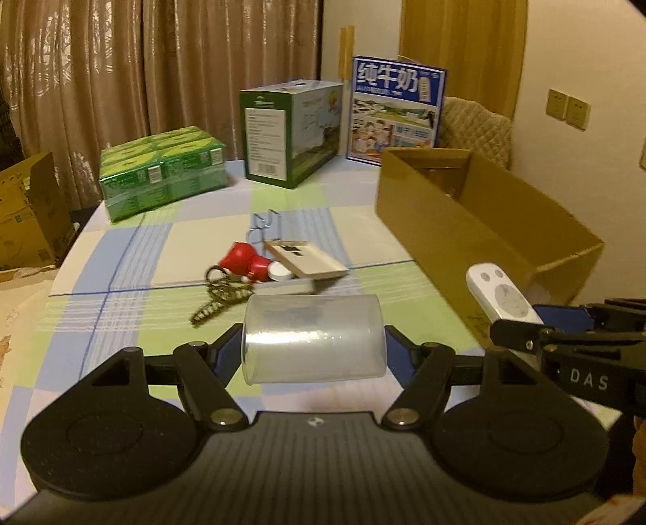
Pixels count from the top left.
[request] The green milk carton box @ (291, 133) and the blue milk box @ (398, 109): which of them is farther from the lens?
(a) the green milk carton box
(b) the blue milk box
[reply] (b) the blue milk box
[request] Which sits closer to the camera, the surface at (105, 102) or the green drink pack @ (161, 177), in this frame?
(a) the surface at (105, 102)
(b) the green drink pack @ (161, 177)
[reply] (b) the green drink pack @ (161, 177)
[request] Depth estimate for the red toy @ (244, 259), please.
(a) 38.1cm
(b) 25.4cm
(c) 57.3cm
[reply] (a) 38.1cm
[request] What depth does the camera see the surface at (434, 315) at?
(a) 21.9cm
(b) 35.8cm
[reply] (b) 35.8cm
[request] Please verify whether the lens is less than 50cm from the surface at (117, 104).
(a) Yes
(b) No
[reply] (b) No
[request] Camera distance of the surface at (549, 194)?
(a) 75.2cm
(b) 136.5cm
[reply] (a) 75.2cm
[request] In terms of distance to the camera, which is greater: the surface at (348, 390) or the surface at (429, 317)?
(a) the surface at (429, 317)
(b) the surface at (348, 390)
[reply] (a) the surface at (429, 317)
